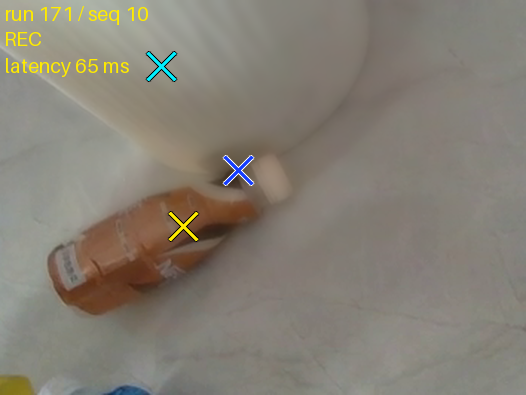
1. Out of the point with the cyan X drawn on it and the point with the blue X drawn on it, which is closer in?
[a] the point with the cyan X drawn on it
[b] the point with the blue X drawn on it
a
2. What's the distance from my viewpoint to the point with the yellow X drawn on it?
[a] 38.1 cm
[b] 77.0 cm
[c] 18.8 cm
a
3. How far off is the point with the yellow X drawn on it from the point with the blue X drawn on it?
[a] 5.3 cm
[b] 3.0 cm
a
